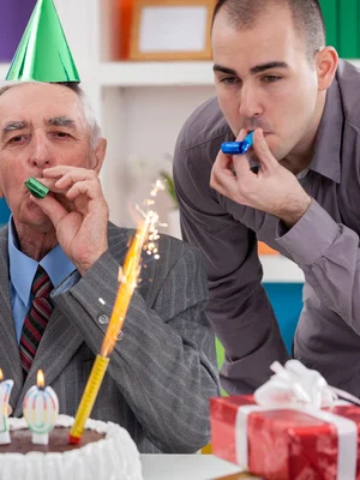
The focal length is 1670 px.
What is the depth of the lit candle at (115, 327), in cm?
192.5
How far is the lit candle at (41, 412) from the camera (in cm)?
191.2
